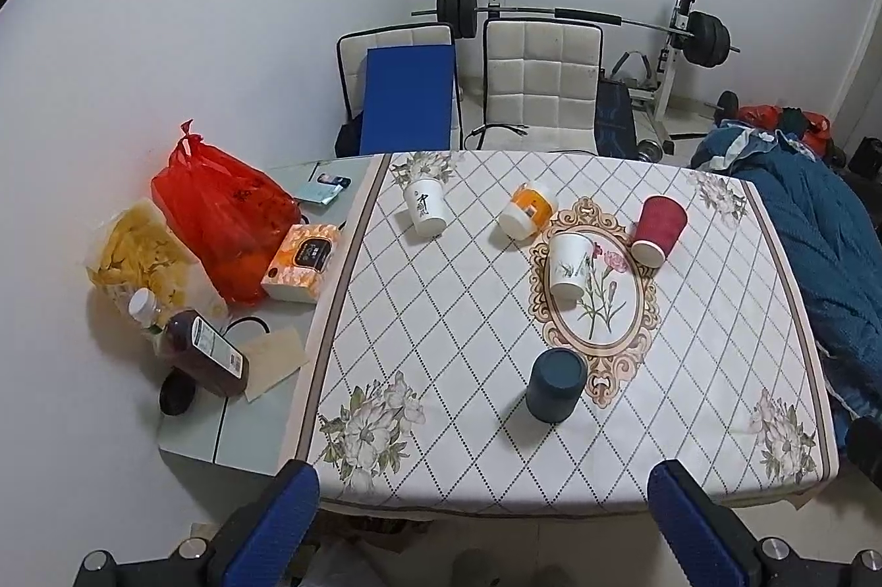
Give me the longest visible dimension of the white cup at (568, 249). Give it in cm. Format: JSON
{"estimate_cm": 10.9}
Give the depth of the tissue box at (293, 276) relative to the camera. Give it in cm. Format: JSON
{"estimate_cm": 60.6}
Which is further into the scene, the red plastic bag at (223, 207) or the brown bottle at (190, 344)? Format: JSON
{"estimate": "red plastic bag"}
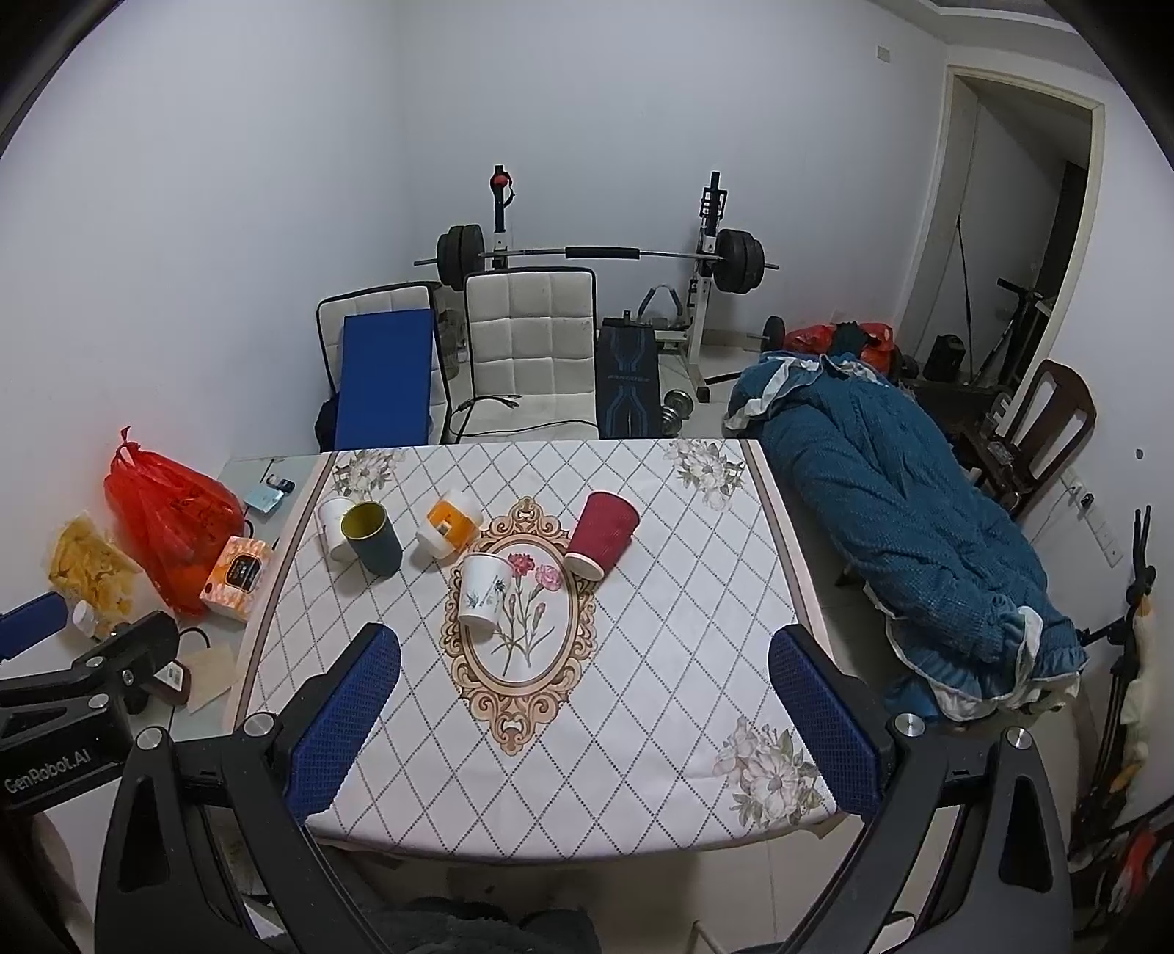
Give me the longest visible dimension of the red ribbed cup at (605, 528). Give it in cm. Format: JSON
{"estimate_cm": 12.7}
Give the depth of the blue quilt at (935, 548) relative to the camera. Give it in cm. Format: JSON
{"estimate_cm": 102.5}
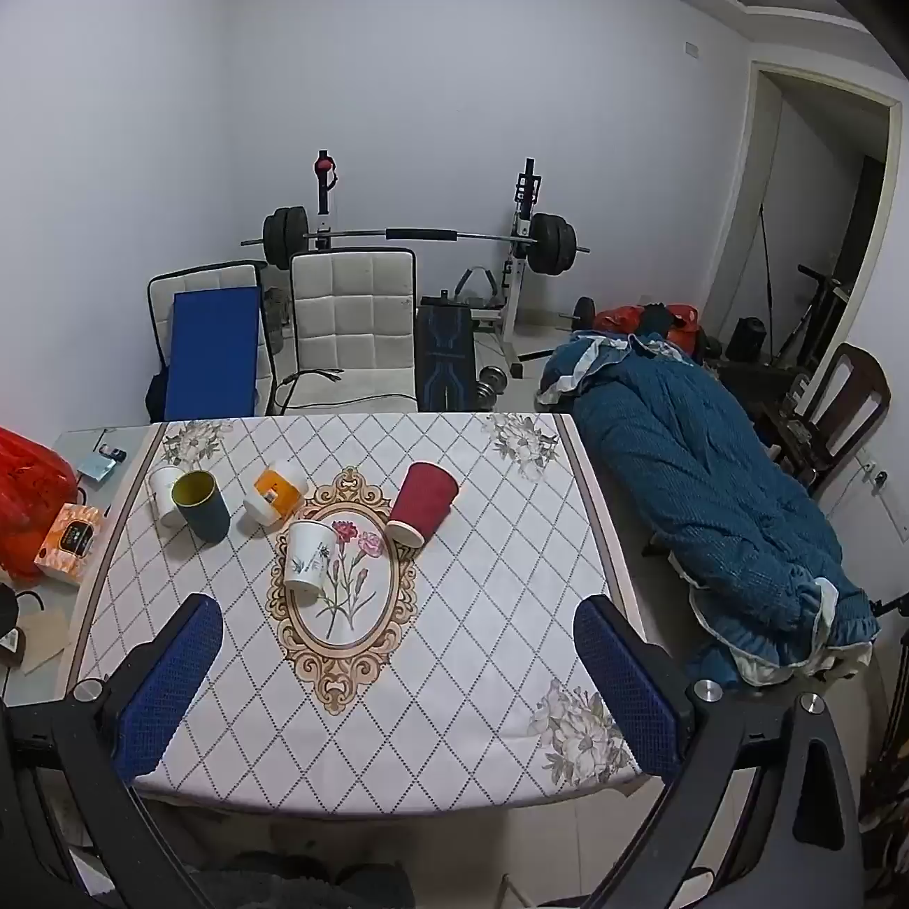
Give the depth of the tissue box at (64, 554) relative to the camera. Give it in cm. Format: JSON
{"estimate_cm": 55.7}
